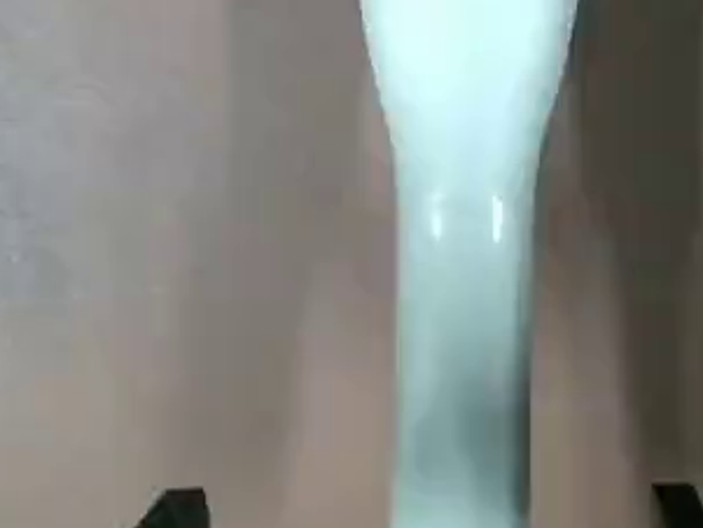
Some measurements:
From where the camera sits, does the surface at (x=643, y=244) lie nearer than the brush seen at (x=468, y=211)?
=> no
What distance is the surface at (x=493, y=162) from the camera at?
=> 0.149 meters
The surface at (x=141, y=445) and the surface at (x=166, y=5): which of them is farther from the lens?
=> the surface at (x=141, y=445)
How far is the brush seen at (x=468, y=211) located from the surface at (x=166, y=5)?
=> 0.093 meters
